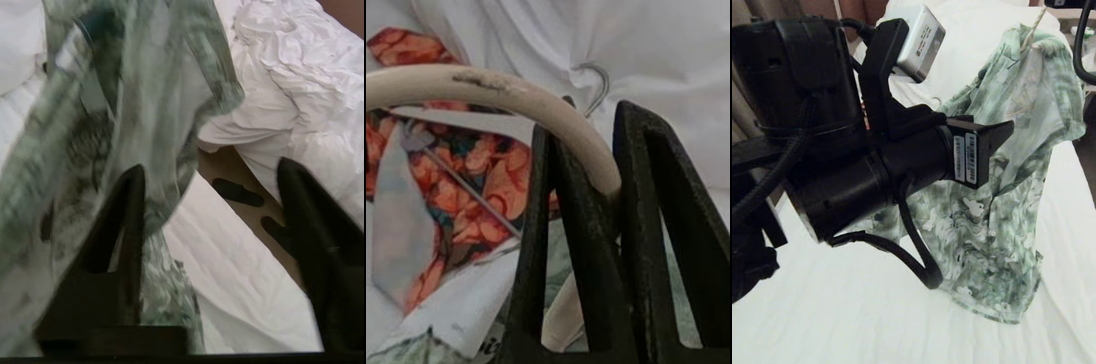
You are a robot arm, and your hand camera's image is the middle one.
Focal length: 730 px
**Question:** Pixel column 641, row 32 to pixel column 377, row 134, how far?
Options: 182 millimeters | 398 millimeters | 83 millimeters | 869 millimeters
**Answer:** 398 millimeters

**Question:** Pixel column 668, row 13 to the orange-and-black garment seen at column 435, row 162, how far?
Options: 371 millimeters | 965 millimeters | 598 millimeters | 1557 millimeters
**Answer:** 371 millimeters

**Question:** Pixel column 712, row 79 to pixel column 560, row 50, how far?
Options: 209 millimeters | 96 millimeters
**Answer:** 209 millimeters

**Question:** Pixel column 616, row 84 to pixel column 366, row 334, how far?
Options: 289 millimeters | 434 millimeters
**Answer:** 434 millimeters

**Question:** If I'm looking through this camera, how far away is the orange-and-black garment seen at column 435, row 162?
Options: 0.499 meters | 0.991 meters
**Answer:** 0.991 meters

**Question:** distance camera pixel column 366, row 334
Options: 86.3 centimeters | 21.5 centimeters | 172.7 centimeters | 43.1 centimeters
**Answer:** 86.3 centimeters

